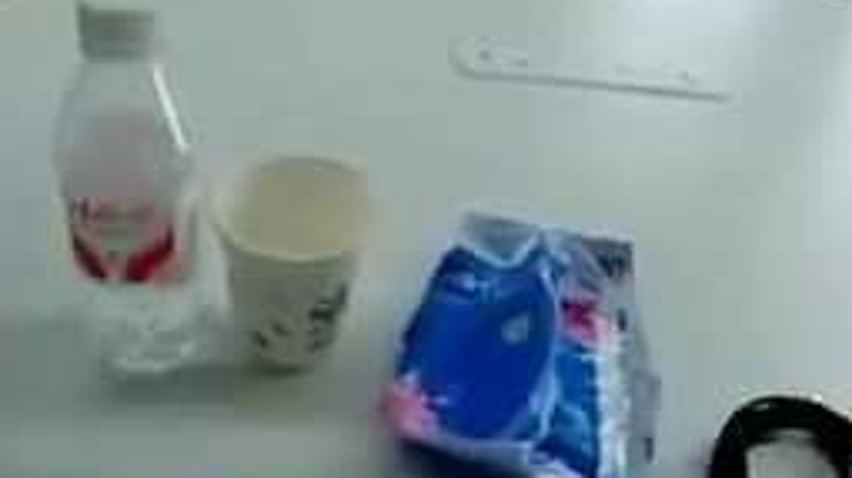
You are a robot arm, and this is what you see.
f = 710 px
[request] For someone standing across from the camera and looking straight back at it, is the paper cup to the left or right of the blue plastic packet at column 526, row 382? Return JSON.
[reply] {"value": "right"}
[request] If someone at the camera is told to take the leftmost of the two, which do they pick, the blue plastic packet at column 526, row 382 or the paper cup? Return JSON.
[reply] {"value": "the paper cup"}
[request] Suppose a haze effect is added that grows stronger toward the bottom of the picture; which of the blue plastic packet at column 526, row 382 or the paper cup looks hazier? Return JSON.
[reply] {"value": "the blue plastic packet"}
